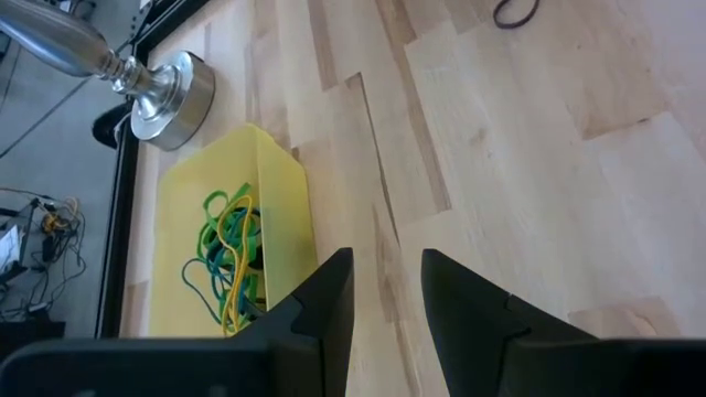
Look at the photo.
Give the along-axis distance from the fingertip plane to the shallow yellow plastic bin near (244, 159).

~216 millimeters

The shallow yellow plastic bin: left or right of the hand?

Left

